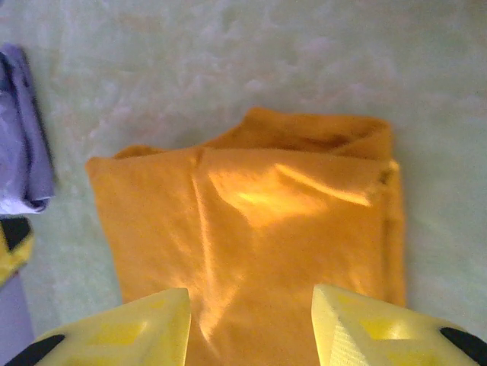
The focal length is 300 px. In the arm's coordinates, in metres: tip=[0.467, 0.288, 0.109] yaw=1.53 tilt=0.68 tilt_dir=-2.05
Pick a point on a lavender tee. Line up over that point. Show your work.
Lavender tee: pixel (23, 146)
Where the gripper would land: (328, 239)
Gap right in the picture ≈ -0.370 m
Gap up in the picture ≈ 0.046 m
Picture right, in the arm's axes = (cos(yaw), sin(yaw)) = (cos(1.53), sin(1.53)) = (0.041, 0.999)
Picture up, in the arm's axes = (-sin(yaw), cos(yaw)) = (-0.999, 0.041)
Move = gap right × picture right + gap up × picture up = -0.370 × (0.041, 0.999) + 0.046 × (-0.999, 0.041) = (-0.061, -0.368) m
New position = tip + move = (0.467, 0.288) + (-0.061, -0.368) = (0.406, -0.080) m
Length of the move = √((-0.061)² + (-0.368)²) = 0.373 m
Lined up already (within 0.02 m)? 0.373 ≥ 0.02, so no
